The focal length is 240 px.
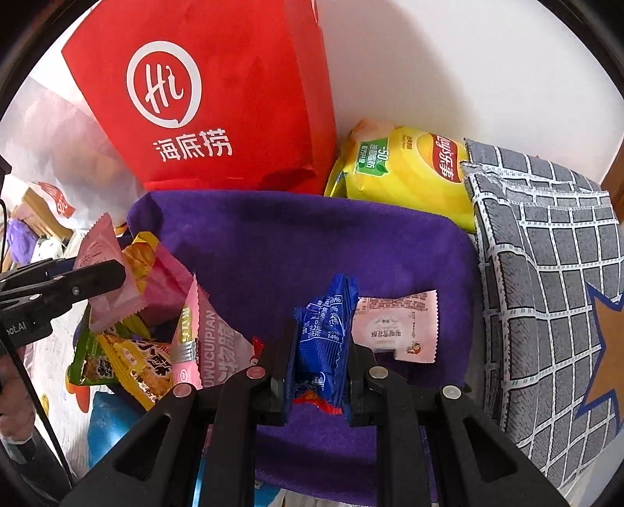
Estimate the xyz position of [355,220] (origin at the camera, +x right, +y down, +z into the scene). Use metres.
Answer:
(0.031, -0.036, 0.189)

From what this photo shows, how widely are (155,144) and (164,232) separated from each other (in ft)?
0.35

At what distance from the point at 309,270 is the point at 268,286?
0.04 meters

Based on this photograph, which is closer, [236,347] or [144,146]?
[236,347]

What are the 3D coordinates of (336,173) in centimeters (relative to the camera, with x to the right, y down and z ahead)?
(1.7, -8.0, 19.9)

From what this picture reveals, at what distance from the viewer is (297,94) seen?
0.389ft

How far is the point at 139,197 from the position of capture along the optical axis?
9.95 inches

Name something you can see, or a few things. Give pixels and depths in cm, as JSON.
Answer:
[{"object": "pale pink sachet", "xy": [398, 328], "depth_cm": 14.5}, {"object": "blue wrapped snack", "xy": [324, 343], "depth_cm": 8.5}]

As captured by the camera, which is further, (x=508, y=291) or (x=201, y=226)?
(x=201, y=226)

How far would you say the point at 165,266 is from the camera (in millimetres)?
182

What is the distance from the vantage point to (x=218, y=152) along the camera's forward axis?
0.17 metres

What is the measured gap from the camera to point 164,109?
0.13 meters

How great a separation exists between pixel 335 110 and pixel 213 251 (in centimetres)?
20.2

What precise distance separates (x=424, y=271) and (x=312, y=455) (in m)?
0.15

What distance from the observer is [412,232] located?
17.4 centimetres

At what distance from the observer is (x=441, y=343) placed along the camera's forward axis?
131mm

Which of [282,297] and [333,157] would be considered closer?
[282,297]

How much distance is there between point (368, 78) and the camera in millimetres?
191
